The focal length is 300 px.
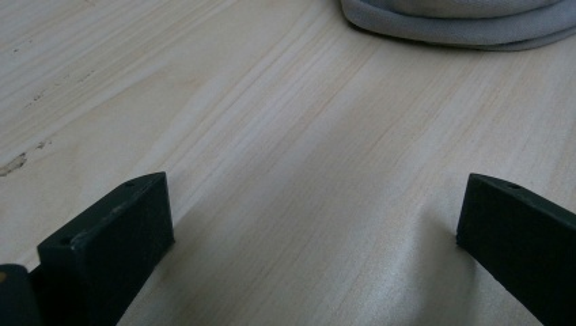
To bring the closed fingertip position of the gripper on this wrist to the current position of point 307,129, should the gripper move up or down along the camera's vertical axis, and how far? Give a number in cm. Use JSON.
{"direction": "up", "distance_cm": 1.9}

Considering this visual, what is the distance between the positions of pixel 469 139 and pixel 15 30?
20.9cm

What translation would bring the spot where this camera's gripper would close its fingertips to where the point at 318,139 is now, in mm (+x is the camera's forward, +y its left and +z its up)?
(1, -2, 16)

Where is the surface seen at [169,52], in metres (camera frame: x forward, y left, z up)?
(0.134, 0.054, 0.050)

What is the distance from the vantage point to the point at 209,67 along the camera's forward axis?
130mm

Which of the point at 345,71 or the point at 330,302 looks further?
the point at 345,71

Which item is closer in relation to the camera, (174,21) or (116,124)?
(116,124)

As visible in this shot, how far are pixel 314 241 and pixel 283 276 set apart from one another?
0.015 meters

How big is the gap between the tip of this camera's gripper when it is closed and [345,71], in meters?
0.052

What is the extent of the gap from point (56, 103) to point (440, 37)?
16.6 centimetres

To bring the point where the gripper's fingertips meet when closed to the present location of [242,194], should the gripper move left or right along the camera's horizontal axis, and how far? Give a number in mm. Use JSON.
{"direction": "left", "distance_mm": 26}

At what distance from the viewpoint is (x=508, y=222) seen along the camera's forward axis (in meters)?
0.068

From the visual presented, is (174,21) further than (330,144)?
Yes

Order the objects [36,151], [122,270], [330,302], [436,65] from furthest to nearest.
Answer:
[436,65], [36,151], [330,302], [122,270]

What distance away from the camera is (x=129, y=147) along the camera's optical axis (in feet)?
0.365

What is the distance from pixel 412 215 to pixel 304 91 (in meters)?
0.064

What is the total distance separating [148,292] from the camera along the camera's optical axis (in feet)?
0.289

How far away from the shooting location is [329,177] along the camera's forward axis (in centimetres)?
10.6

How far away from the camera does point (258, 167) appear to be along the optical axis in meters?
0.107

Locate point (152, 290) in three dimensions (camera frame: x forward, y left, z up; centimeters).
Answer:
(8.8, 4.0, -3.9)

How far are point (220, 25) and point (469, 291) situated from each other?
0.147m

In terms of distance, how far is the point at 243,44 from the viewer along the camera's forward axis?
5.37 inches

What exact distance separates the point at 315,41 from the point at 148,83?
77mm

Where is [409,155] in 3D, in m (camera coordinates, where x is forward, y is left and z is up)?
(0.110, -0.046, 0.003)

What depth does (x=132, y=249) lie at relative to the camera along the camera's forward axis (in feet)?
0.220

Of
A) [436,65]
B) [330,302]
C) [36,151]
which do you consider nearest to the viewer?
[330,302]

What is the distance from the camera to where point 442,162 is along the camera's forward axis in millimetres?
109
